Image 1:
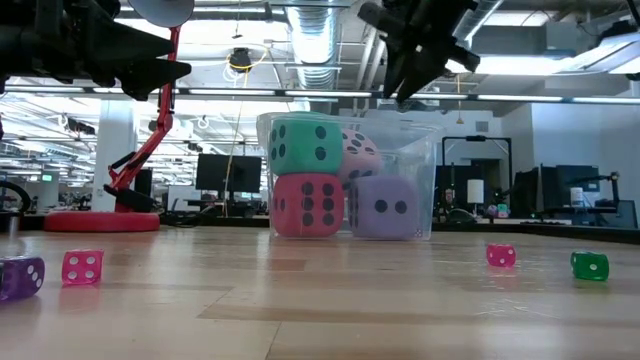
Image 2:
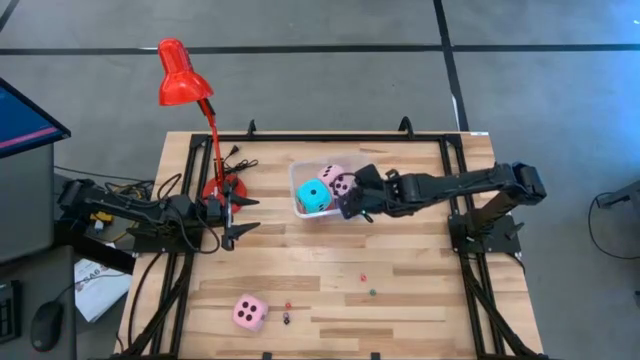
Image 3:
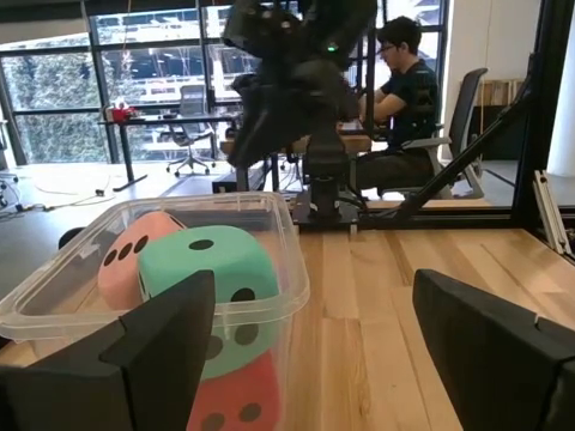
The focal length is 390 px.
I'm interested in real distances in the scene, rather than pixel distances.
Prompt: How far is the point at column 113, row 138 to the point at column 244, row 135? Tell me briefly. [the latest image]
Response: 4.58m or so.

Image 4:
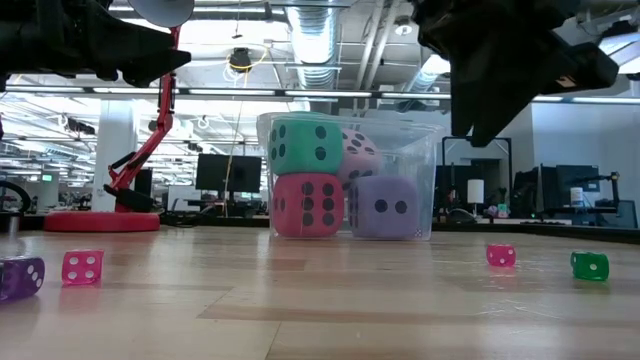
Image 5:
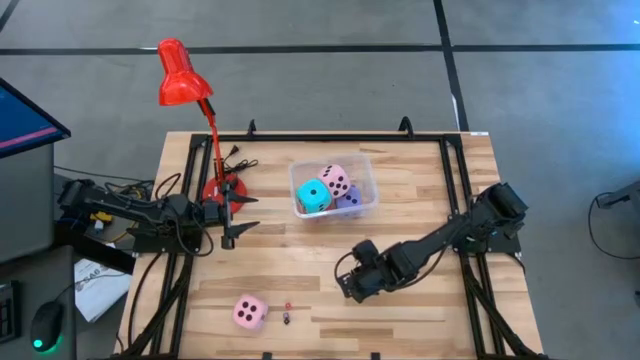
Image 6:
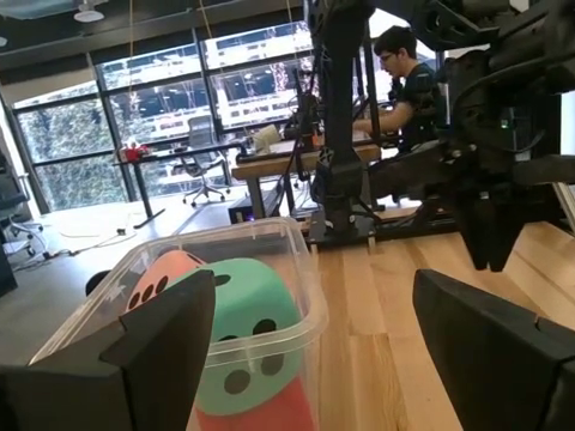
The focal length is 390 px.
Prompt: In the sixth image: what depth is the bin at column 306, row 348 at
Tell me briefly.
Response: Approximately 0.24m.

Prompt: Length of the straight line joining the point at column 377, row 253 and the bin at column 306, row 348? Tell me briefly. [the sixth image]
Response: Just about 0.47m.

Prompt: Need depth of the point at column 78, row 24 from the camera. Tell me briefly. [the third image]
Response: I'd estimate 4.14m.

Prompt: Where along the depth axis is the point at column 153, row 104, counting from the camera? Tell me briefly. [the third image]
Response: 4.28m from the camera.

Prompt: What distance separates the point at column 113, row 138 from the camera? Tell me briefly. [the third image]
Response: Roughly 4.44m from the viewpoint.

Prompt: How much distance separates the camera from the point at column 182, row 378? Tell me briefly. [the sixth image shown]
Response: 0.08m.

